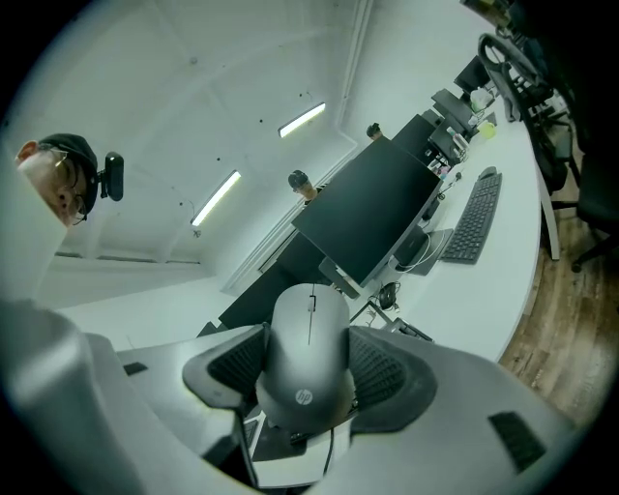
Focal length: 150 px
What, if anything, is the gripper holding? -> It is holding a grey computer mouse between its two jaws.
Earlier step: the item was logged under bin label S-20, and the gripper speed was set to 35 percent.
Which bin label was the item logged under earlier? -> S-20
Length of the straight line joining the spot at pixel [195, 281] and the grey HP mouse at [308, 353], in m? -> 3.7 metres
what is distance of the grey HP mouse at [308, 353] to the camera
Report lengths in m. -> 0.1 metres
depth from camera for the spot at pixel [195, 281]
Report lengths in m. -> 2.7 metres
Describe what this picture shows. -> A fisheye view of an office shows a gripper holding a computer mouse in front of a white desk with monitors and a keyboard, with a person wearing glasses and a dark cap at the left.
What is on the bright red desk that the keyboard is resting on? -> The desk is white, not red, and it has monitors and cables on it as well as the keyboard.
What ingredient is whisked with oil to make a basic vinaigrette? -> Vinegar
